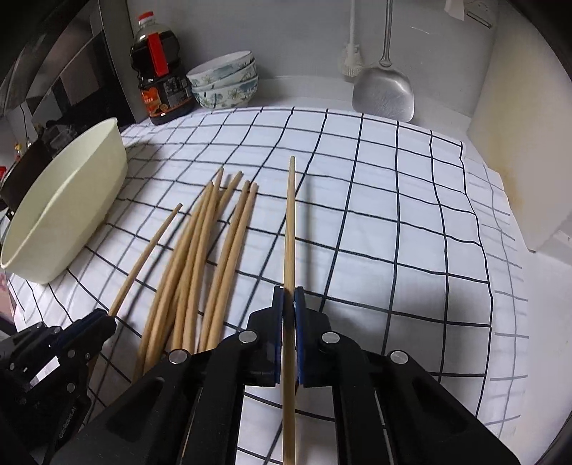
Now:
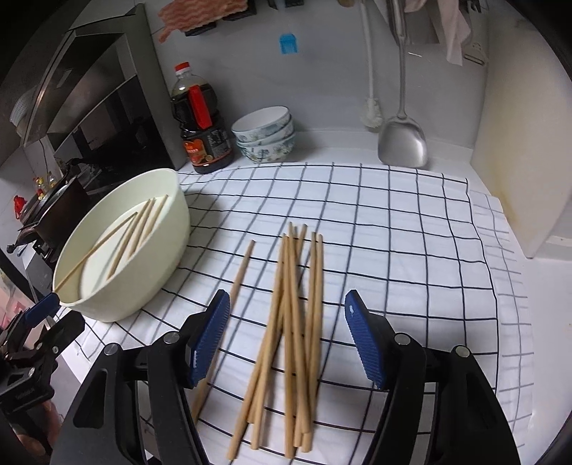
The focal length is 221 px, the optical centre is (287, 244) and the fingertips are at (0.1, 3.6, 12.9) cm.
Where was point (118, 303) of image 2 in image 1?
[44, 264]
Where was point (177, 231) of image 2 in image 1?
[102, 186]
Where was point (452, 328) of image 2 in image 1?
[426, 331]
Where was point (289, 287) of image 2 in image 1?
[196, 247]
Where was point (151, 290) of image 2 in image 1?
[71, 249]
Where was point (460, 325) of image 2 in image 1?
[438, 329]
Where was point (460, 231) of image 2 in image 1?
[449, 200]
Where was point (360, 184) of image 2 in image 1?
[322, 131]
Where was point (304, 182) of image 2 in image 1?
[255, 127]
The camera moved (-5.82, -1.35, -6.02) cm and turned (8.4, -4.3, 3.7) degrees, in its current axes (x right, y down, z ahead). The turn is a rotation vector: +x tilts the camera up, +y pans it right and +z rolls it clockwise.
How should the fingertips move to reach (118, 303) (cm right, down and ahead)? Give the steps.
In image 1: (44, 264)
Lens distortion: too large to triangulate
Depth: about 19.4 cm
Right of the camera: about -19.6 cm
Down from the camera: about 6.9 cm
From the fingertips = (right, down, depth) - fingertips = (-19.6, 6.9, 19.4) - (0.1, 3.6, 12.9) = (-19.7, 3.3, 6.5) cm
Between the fingers? no
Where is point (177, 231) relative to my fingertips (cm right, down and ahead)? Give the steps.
In image 1: (102, 186)
Lens distortion: too large to triangulate
Depth: about 25.6 cm
Right of the camera: about -14.0 cm
Down from the camera: about -1.6 cm
From the fingertips = (right, down, depth) - fingertips = (-14.0, -1.6, 25.6) - (0.1, 3.6, 12.9) = (-14.1, -5.2, 12.7) cm
Between the fingers? no
